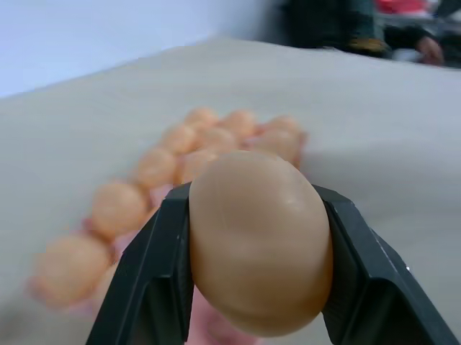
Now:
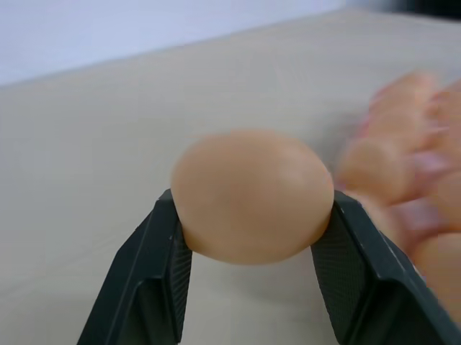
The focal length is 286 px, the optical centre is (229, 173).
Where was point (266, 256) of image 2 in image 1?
moved
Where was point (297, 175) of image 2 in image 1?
moved
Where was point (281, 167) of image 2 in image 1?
moved
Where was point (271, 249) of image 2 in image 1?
moved
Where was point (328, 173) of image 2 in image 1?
moved
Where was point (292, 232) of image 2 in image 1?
moved
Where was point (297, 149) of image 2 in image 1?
moved
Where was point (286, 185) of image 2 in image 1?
moved
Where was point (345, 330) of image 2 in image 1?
on the gripper
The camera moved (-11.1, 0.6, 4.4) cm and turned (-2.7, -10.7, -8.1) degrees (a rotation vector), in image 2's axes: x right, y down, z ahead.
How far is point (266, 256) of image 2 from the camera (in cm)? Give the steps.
In image 1: it moved, so can't triangulate
Estimated depth ≈ 7.1 cm
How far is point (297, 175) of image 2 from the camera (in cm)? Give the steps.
In image 1: it moved, so can't triangulate
Estimated depth ≈ 7.4 cm
